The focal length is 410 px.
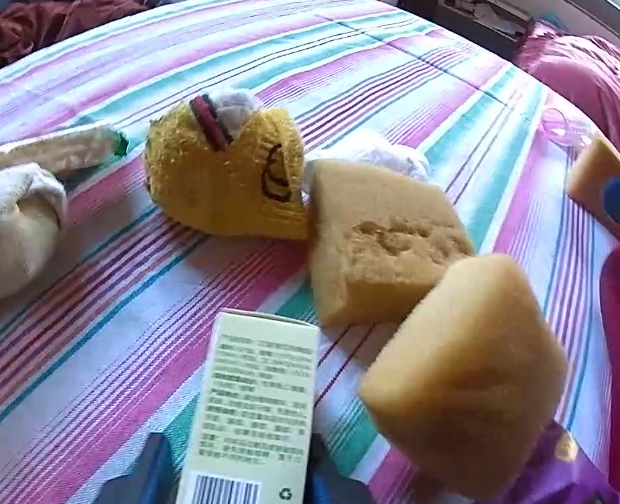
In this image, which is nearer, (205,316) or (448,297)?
(448,297)

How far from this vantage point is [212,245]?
171mm

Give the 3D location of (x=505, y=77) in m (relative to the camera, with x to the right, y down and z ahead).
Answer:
(0.259, -0.234, 0.459)

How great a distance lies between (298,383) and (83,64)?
0.314 meters

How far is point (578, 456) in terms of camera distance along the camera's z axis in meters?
0.105

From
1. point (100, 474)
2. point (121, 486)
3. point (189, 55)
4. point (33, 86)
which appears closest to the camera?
point (121, 486)

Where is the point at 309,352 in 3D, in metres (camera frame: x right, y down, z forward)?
(0.000, 0.028, 0.112)

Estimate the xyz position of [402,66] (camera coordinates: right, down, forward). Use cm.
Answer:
(9.6, -18.4, 37.1)

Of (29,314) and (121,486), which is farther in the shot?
(29,314)

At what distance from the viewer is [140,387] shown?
4.87 inches

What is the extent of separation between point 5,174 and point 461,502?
0.210 meters

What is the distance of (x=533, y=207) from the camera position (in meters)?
0.252

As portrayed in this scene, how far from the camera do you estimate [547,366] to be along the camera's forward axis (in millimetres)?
111

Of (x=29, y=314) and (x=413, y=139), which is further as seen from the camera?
(x=413, y=139)

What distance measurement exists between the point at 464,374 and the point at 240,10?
454 millimetres

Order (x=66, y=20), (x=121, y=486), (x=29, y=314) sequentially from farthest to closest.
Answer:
1. (x=66, y=20)
2. (x=29, y=314)
3. (x=121, y=486)

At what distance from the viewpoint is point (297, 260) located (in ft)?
0.573

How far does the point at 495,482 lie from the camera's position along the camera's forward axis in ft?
0.317

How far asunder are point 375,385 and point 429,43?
49.3 cm

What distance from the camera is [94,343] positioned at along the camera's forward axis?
0.426ft

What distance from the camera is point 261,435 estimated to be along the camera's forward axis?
0.092 metres

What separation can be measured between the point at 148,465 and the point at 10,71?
354 mm

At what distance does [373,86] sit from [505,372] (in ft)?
0.893
